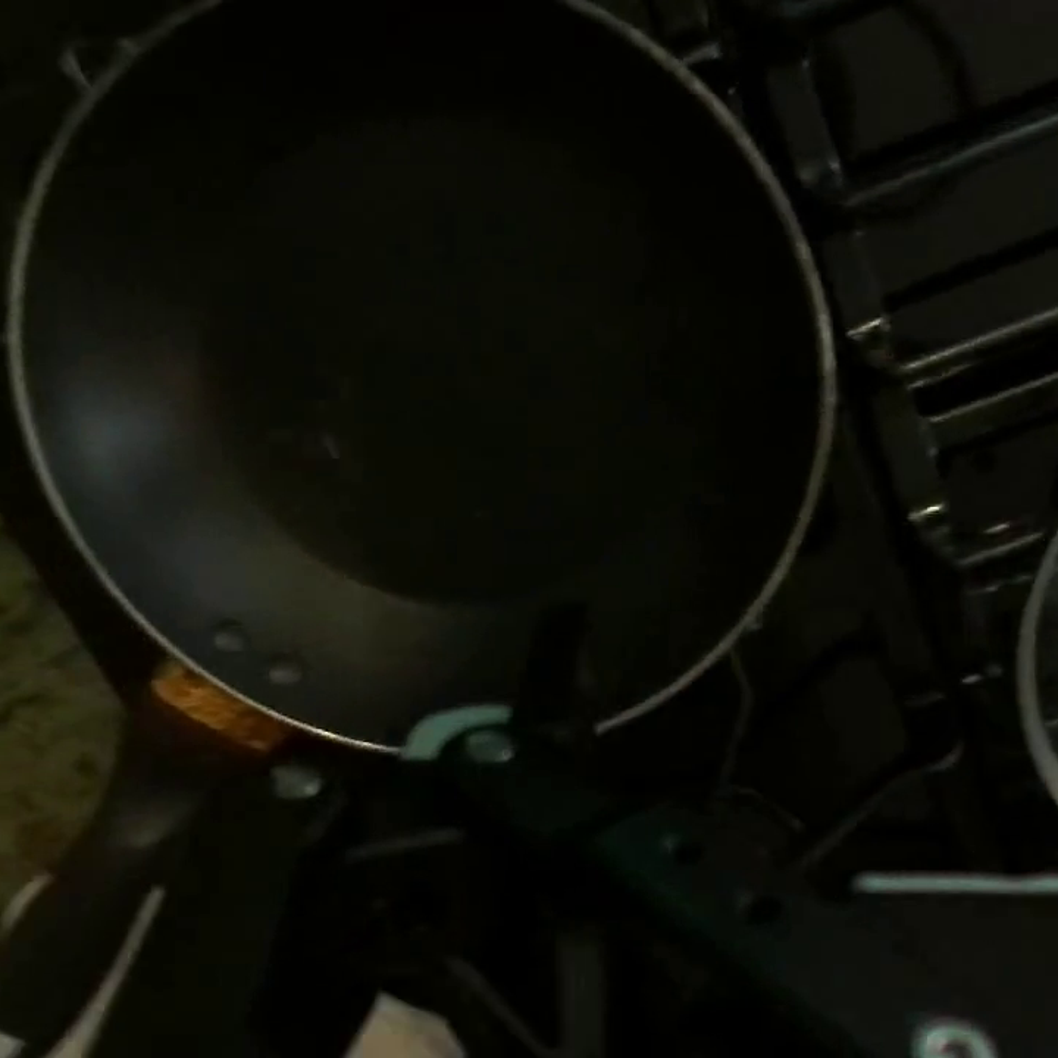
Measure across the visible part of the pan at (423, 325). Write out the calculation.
Physical span ≈ 20.2 cm
Opposite edges: (12, 376), (832, 376)
Apparent span = 832 - 12 = 820 px
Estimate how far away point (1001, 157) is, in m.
0.298
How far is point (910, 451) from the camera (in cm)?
34.8
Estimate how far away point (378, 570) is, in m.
0.324
